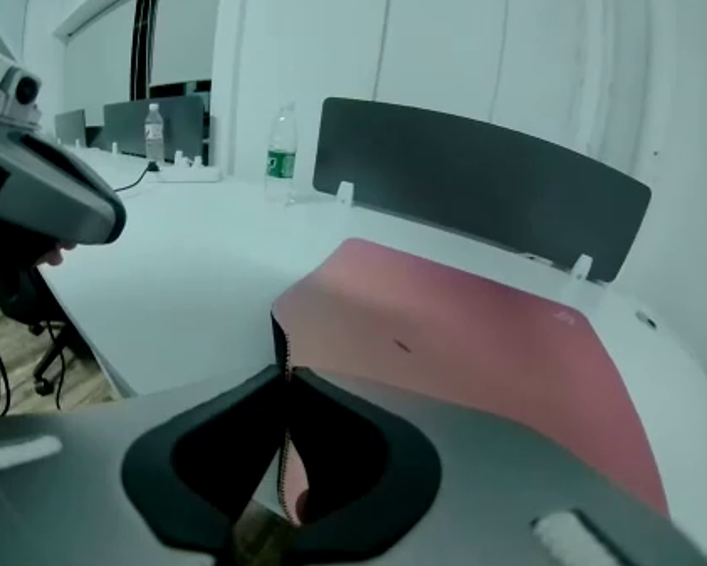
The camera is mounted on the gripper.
- hey which is further back, the mat at (476, 328) or point (422, 385)
- the mat at (476, 328)
- Report the point-to-point distance between point (153, 202) and point (472, 393).
- about 24.8 inches
